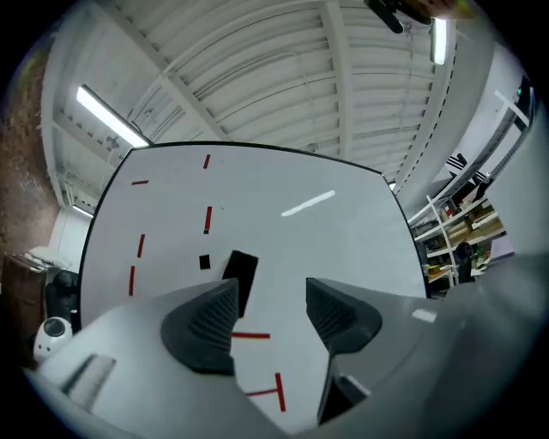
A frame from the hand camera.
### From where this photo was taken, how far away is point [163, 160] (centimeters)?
Roughly 32.3 centimeters.

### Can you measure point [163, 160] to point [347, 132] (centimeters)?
Just about 186.8 centimeters.

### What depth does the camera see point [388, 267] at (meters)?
Roughly 0.312 meters from the viewpoint.

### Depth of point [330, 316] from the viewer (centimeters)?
Approximately 6.5 centimeters.

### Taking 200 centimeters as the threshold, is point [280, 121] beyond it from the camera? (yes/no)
No

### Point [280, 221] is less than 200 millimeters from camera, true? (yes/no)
No

